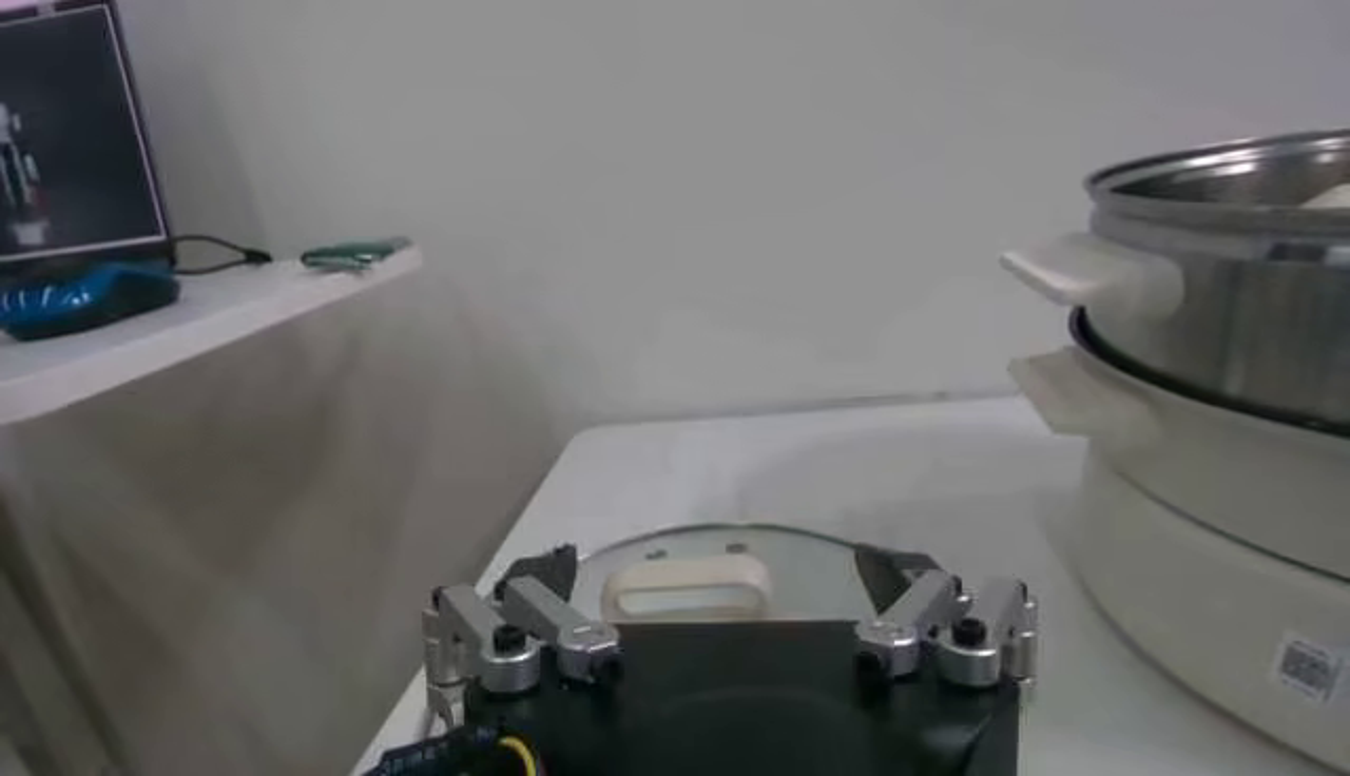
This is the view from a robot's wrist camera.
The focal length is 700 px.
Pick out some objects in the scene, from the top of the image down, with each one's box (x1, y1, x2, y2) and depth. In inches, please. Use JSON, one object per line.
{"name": "black monitor", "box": [0, 0, 171, 264], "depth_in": 24.6}
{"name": "white electric steamer pot", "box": [1002, 131, 1350, 772], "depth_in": 10.3}

